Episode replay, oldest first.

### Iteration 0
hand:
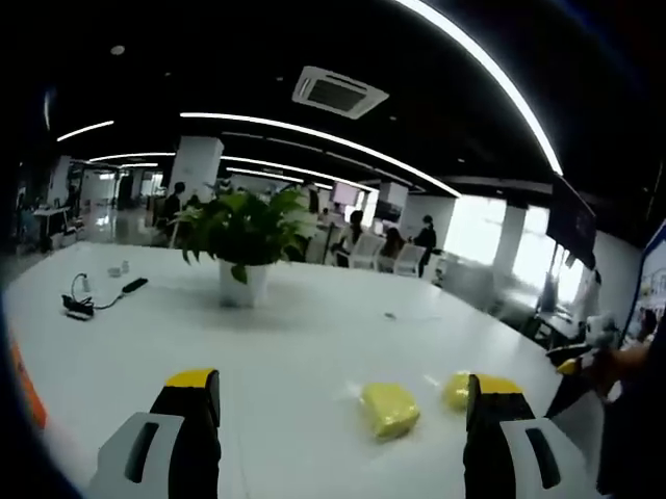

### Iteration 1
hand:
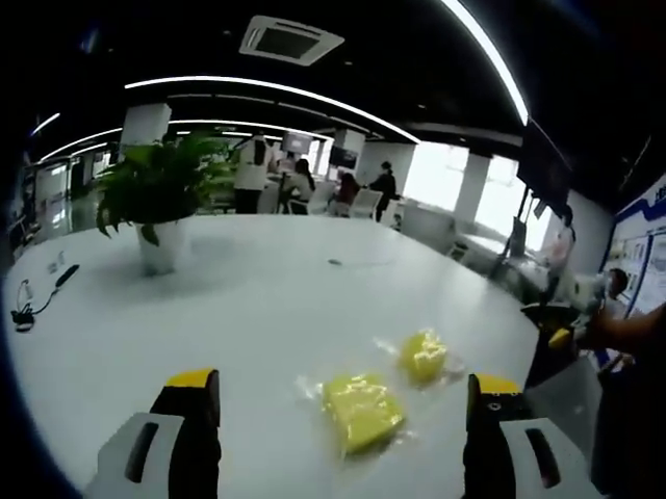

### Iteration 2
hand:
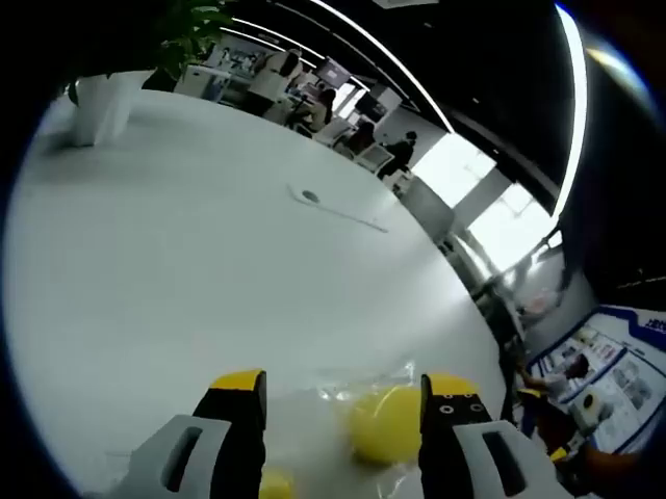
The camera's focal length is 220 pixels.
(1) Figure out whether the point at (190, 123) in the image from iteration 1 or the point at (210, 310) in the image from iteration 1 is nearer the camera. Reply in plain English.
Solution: The point at (210, 310) in the image from iteration 1 is closest.
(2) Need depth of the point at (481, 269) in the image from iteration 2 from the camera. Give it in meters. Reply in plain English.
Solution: 1.90 m.
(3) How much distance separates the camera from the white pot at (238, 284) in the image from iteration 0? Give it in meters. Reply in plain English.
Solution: Looks like 0.52 m.
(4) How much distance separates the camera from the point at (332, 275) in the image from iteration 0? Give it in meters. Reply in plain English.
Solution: Approximately 1.07 m.
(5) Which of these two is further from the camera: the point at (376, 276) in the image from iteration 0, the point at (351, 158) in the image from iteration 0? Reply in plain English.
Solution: The point at (351, 158) in the image from iteration 0 is farther.
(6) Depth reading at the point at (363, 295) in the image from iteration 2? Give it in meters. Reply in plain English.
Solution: Approximately 0.31 m.
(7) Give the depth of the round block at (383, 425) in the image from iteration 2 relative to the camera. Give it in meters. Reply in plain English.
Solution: That's 0.14 m.
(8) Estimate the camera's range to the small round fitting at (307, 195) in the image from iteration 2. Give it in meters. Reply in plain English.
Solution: I'd estimate 0.41 m.
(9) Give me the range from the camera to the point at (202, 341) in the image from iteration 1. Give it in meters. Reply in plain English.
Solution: The point at (202, 341) in the image from iteration 1 sits about 0.28 m away.
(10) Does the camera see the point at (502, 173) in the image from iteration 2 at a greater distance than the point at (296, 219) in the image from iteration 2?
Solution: Yes.
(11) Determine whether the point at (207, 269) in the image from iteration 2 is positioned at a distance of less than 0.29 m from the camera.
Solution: Yes.
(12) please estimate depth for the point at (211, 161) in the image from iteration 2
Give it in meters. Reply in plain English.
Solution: 0.29 m, roughly.
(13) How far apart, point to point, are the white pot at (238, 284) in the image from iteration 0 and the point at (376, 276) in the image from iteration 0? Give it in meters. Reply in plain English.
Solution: Looks like 0.87 m.
